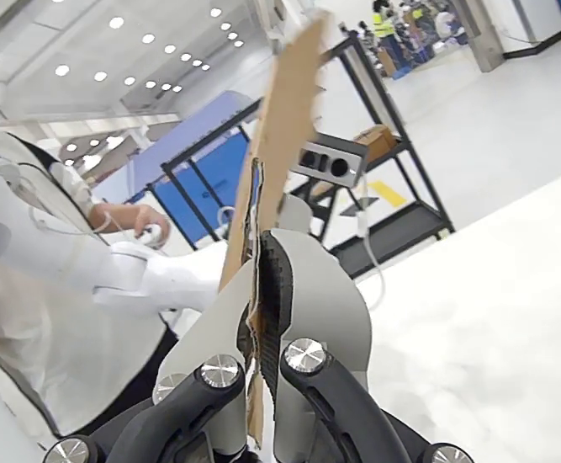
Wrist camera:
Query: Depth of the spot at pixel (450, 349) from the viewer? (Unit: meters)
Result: 0.468 m
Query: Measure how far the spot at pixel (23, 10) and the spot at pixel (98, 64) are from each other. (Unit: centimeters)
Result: 119.3 cm
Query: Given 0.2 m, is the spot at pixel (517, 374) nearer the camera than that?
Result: no
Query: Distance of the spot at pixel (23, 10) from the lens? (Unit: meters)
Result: 4.515 m
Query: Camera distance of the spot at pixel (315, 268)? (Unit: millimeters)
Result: 112 mm
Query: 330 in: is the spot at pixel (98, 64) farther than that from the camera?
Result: no
